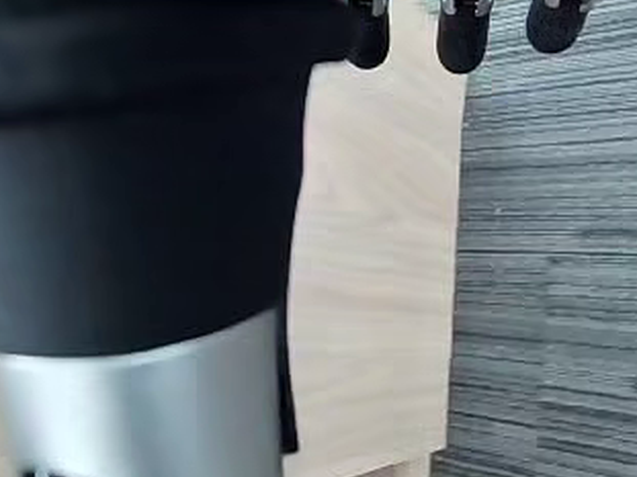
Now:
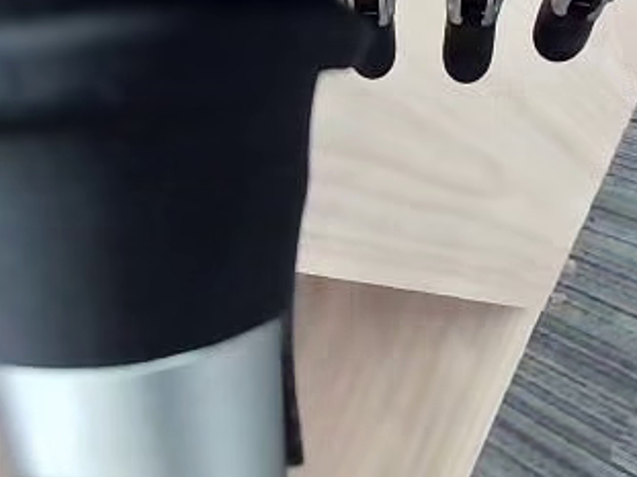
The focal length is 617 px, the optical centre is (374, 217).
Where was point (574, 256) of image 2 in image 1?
[445, 381]
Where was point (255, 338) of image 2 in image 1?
on the gripper
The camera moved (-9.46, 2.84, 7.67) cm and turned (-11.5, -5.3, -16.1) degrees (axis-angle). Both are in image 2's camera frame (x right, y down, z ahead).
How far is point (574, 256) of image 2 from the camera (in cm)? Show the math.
In image 1: (445, 381)
Lens distortion: small
With the camera's turn undone = (445, 381) rotated by (11.5, 5.3, 16.1) degrees = (469, 277)
Parallax in x = 469 - 574 = -105 px
Pixels from centre = 469 - 374 = 95 px
Depth = (focal length · move right - pixels from centre · move ahead) / parallax = (617 · (-9.46) - 95 · 7.67) / (-105) = (-5836.82 - 728.65) / (-105) = -6565.47 / (-105) = 62.5 cm
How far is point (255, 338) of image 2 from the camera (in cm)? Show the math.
In image 1: it moves with the camera, so can't triangulate
Estimated depth ≈ 6.9 cm
